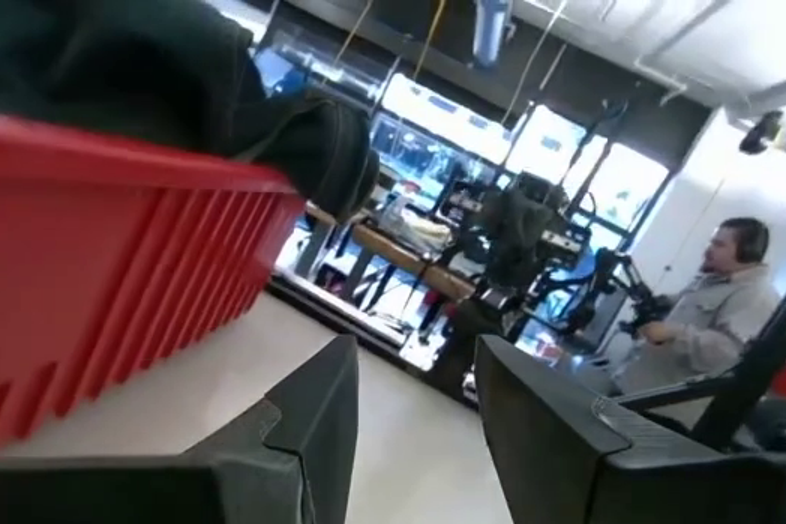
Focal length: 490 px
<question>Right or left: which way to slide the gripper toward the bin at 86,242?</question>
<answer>Left, that's it.</answer>
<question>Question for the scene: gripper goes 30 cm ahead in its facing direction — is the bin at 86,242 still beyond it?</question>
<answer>no</answer>
